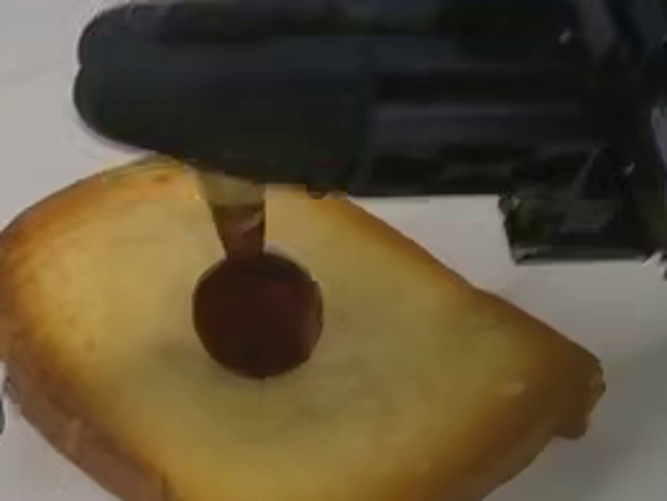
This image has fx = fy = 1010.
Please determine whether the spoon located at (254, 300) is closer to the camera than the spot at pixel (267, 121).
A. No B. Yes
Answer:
A. No
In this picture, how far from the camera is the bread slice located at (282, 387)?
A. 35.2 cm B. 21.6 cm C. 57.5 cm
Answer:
B. 21.6 cm
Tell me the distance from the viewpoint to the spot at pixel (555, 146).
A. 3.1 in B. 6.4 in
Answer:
B. 6.4 in
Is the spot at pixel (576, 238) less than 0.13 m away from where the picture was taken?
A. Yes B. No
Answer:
B. No
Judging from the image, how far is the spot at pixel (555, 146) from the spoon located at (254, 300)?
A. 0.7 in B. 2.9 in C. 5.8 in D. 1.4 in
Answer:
B. 2.9 in
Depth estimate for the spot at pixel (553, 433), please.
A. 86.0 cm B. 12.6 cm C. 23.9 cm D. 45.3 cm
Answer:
C. 23.9 cm
